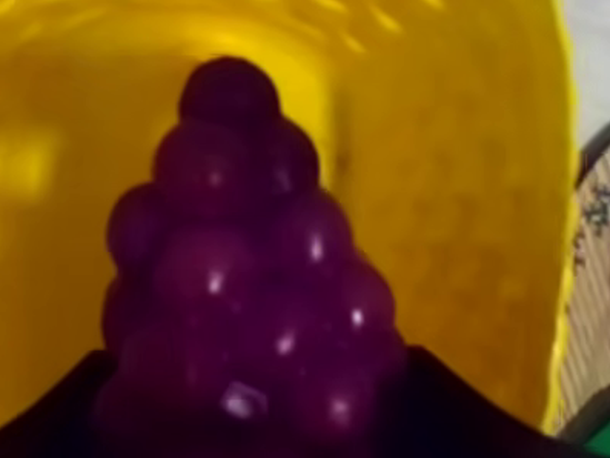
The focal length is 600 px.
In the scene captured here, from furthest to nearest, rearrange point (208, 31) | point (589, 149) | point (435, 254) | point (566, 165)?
point (589, 149) > point (208, 31) > point (435, 254) > point (566, 165)

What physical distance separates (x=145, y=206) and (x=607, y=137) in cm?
23.4

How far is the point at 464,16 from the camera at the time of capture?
165 millimetres

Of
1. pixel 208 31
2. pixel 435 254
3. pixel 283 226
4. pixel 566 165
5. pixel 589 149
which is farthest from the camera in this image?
pixel 589 149

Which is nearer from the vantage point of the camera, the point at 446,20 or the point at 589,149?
the point at 446,20

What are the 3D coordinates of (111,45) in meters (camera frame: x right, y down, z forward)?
(-0.075, -0.074, 0.219)

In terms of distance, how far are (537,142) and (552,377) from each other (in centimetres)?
6.0

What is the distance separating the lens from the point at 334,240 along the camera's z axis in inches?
4.46

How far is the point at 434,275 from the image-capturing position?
0.20m

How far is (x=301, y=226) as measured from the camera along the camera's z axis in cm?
11.2

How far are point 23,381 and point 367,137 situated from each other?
170mm

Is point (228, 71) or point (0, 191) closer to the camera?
point (228, 71)

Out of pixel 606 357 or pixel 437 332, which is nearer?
pixel 437 332

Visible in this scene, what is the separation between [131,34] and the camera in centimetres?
22.0

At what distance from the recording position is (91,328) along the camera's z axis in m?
0.22

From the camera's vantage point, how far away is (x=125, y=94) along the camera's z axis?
0.734 feet

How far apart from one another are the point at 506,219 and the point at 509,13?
0.186ft

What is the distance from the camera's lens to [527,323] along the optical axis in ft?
0.48

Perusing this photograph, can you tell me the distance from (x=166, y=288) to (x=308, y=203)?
0.03 m

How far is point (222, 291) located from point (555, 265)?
0.278ft

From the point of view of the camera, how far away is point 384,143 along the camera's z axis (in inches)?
8.76

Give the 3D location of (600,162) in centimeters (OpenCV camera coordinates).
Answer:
(13.7, -3.1, 24.9)

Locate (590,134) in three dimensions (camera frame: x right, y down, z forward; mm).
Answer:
(137, -45, 258)
